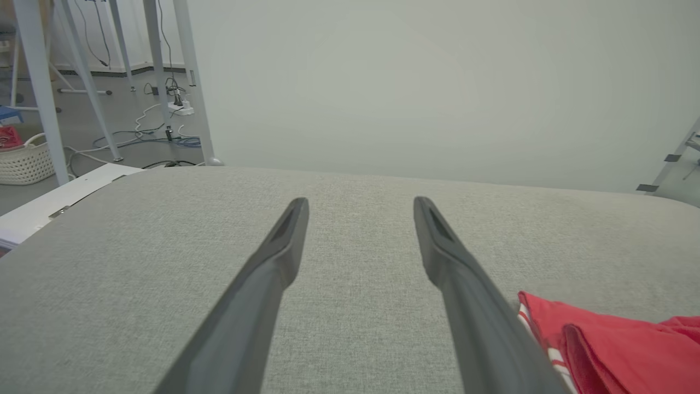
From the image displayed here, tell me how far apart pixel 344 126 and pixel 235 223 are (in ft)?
1.31

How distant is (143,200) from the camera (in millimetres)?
340

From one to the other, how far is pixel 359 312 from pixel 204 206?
231mm

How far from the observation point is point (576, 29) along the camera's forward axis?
1.673 ft

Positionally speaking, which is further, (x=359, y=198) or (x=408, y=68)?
(x=408, y=68)

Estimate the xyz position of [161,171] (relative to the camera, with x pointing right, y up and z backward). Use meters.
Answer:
(-0.304, 0.027, -0.428)

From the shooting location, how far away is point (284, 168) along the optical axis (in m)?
0.70

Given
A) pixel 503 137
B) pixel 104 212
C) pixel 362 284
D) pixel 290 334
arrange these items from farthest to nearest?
pixel 503 137
pixel 104 212
pixel 362 284
pixel 290 334

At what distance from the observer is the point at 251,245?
0.27 meters

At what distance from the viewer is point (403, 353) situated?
19.5 centimetres

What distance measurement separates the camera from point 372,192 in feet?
1.26

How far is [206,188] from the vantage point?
370mm

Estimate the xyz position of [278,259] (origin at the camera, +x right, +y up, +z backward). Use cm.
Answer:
(-2.0, -2.1, -7.7)

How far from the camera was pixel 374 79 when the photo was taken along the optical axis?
0.58 m

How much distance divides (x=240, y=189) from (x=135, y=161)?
3.780 ft

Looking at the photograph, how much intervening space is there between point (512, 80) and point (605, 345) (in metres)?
0.53

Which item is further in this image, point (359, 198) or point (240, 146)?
point (240, 146)
